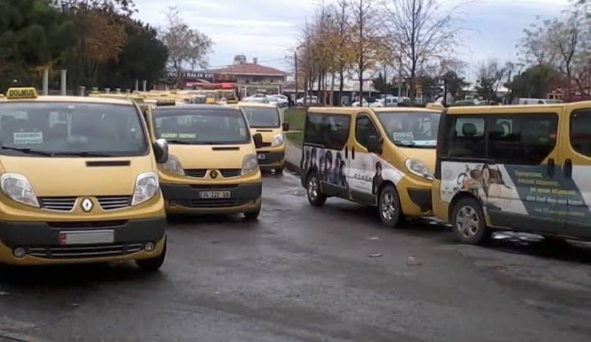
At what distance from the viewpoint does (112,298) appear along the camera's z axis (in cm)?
808

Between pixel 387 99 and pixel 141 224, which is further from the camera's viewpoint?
pixel 387 99

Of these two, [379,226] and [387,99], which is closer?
[379,226]

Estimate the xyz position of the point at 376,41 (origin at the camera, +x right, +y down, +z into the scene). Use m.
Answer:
(3.19, -5.10, 35.53)

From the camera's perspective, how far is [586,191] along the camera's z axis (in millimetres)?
10164

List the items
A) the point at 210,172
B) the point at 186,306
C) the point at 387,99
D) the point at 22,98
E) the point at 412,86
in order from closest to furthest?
the point at 186,306
the point at 22,98
the point at 210,172
the point at 412,86
the point at 387,99

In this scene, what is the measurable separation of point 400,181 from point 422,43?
17.5 m

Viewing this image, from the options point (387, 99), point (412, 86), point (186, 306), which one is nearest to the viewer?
point (186, 306)

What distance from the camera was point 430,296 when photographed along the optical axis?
330 inches

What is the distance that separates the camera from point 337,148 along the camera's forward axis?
1541 cm

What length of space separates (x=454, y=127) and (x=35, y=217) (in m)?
6.10

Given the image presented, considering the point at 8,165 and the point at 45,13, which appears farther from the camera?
the point at 45,13

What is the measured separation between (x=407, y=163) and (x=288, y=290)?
5.23m

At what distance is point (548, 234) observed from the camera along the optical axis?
10.7m

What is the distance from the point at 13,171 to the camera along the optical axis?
8.47 metres

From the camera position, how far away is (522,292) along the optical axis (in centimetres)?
868

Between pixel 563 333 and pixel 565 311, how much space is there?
862 millimetres

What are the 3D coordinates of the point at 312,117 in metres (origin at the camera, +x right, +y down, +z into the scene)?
(0.31, -0.99, 16.59)

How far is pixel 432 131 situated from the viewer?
1423 centimetres

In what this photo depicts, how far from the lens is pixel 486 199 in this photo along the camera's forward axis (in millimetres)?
11578

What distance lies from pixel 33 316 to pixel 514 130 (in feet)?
20.9

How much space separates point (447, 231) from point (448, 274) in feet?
12.7

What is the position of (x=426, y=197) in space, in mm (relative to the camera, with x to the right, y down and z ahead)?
(1907, 385, 13156)
